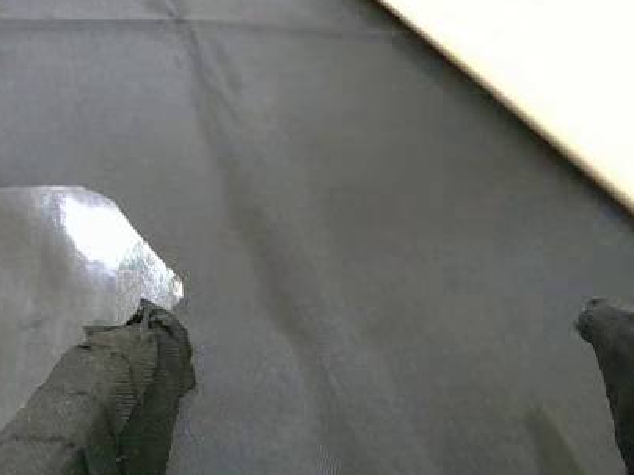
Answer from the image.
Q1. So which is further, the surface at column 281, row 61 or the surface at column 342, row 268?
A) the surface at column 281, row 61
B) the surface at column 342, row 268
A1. A

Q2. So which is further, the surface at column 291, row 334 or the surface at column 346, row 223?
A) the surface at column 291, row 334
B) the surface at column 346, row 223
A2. B

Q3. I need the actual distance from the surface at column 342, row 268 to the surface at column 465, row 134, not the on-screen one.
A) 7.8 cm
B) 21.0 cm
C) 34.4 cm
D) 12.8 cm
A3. A

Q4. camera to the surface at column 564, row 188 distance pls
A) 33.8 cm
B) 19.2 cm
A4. B

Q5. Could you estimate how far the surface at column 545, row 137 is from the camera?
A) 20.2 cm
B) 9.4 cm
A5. A

